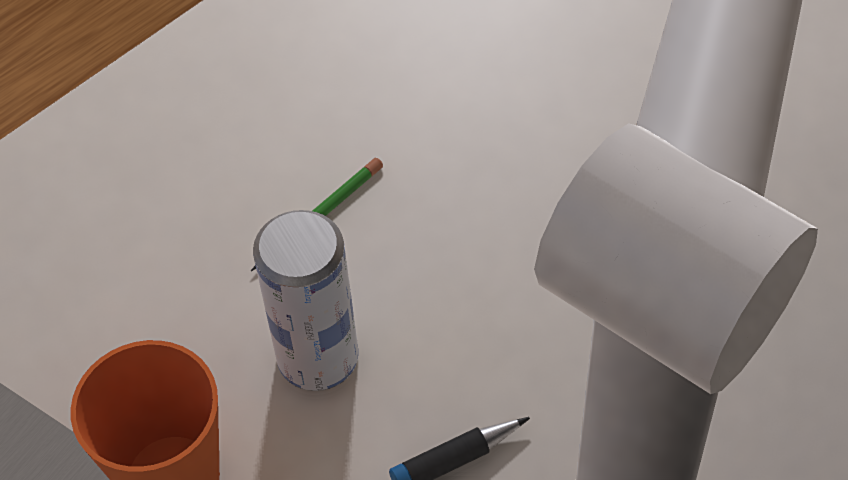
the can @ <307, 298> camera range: 93.2 centimeters
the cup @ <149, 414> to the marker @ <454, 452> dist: 18.8 centimeters
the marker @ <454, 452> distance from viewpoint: 98.4 centimeters
